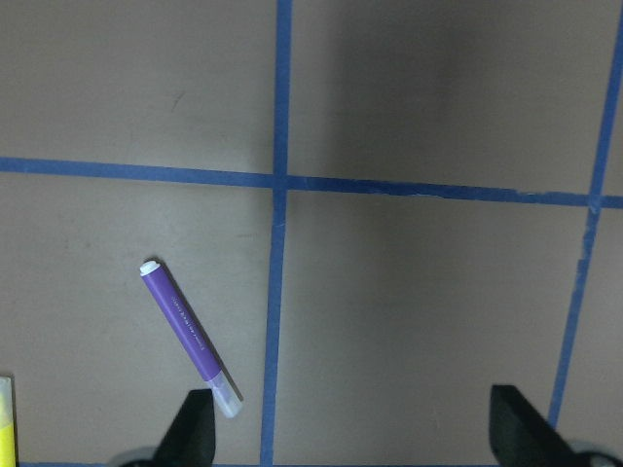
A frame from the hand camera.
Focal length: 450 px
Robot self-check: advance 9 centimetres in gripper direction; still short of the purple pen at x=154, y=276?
yes
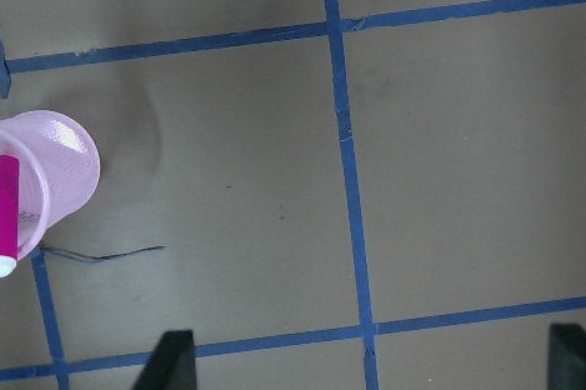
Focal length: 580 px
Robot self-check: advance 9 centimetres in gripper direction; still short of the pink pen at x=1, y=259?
yes
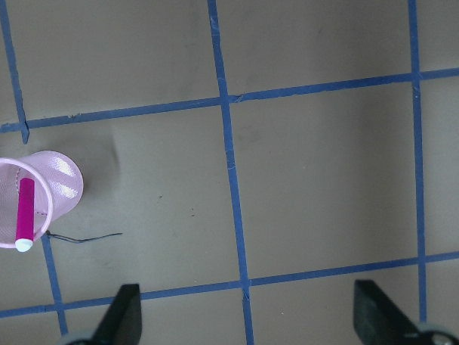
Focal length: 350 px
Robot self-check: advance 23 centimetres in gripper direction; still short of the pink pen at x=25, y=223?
no
